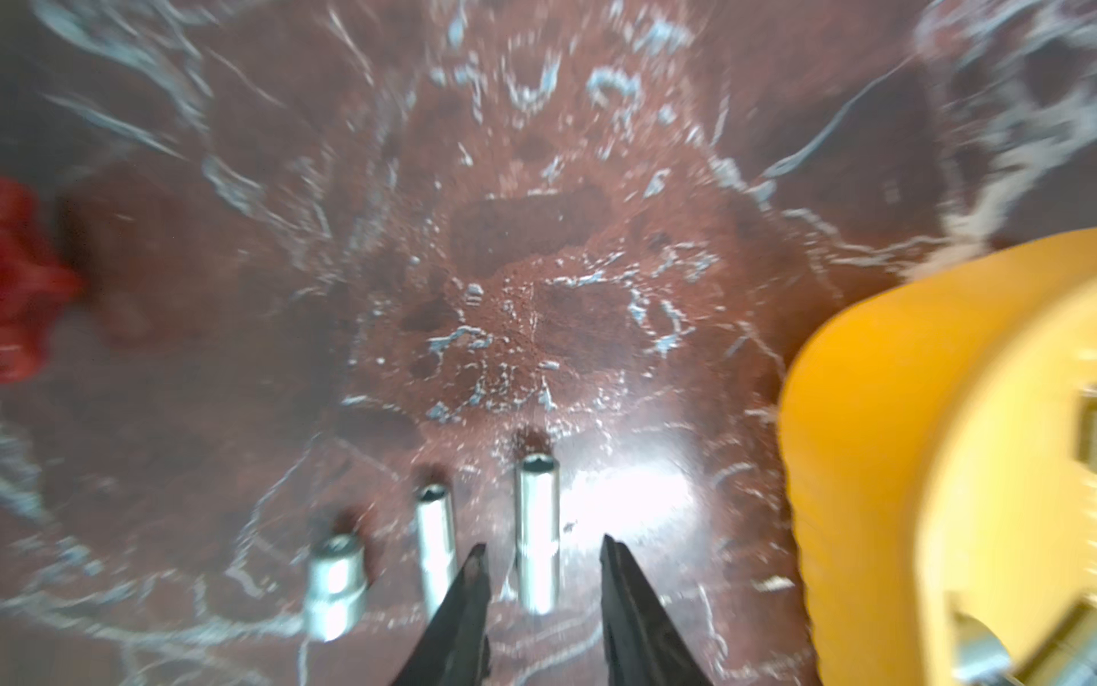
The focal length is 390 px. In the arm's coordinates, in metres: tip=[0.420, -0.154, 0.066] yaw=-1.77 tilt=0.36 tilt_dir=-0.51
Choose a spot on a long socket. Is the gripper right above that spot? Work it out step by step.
Long socket: pixel (537, 529)
Going straight down, the gripper lands at: (537, 495)
Error right in the image ≈ -0.001 m
Error up in the image ≈ -0.011 m
Image right, in the arm's axes = (cos(yaw), sin(yaw)) = (cos(-1.77), sin(-1.77)) = (-0.198, -0.980)
Image up, in the arm's axes = (-sin(yaw), cos(yaw)) = (0.980, -0.198)
Move = error right × image right + error up × image up = -0.001 × (-0.198, -0.980) + (-0.011) × (0.980, -0.198) = (-0.011, 0.003) m
Goal = tip + move = (0.420, -0.154) + (-0.011, 0.003) = (0.409, -0.151) m
Length of the move = √((-0.011)² + 0.003²) = 0.011 m
Lined up (within 0.02 m)? 0.011 < 0.02, so yes
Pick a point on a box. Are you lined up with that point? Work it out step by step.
Box: pixel (890, 445)
Going straight down, the gripper lands at: (537, 495)
Error right in the image ≈ 0.077 m
Error up in the image ≈ 0.029 m
Image right, in the arm's axes = (cos(yaw), sin(yaw)) = (cos(-1.77), sin(-1.77)) = (-0.198, -0.980)
Image up, in the arm's axes = (-sin(yaw), cos(yaw)) = (0.980, -0.198)
Move = error right × image right + error up × image up = 0.077 × (-0.198, -0.980) + 0.029 × (0.980, -0.198) = (0.013, -0.081) m
Goal = tip + move = (0.420, -0.154) + (0.013, -0.081) = (0.433, -0.235) m
Length of the move = √(0.013² + (-0.081)²) = 0.082 m
Lined up (within 0.02 m)? 0.082 ≥ 0.02, so no
